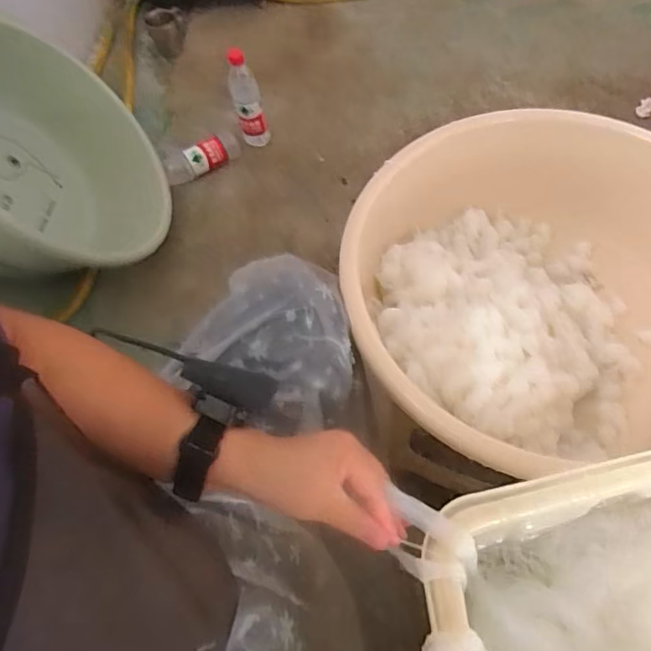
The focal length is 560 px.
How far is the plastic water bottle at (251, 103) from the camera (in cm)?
122.0
